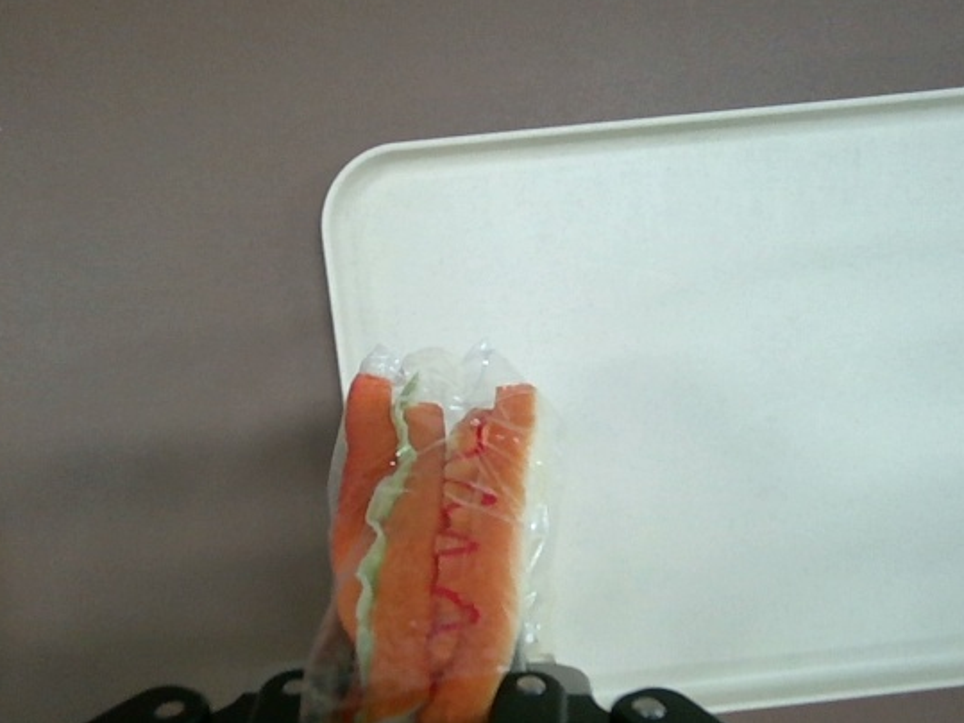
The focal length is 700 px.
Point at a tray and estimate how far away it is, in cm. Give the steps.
Pixel: (777, 312)
Edges: (683, 117), (740, 707)
Size in pixels = √((740 − 683)² + (707 − 117)²) = 593 px
Physical size ≈ 27.2 cm
Distance = focal length × physical size ÷ size in pixels = 700 × 27.2 ÷ 593 = 32.1 cm
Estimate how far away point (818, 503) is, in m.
0.32
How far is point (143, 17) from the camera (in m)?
0.29
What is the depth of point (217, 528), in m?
0.32
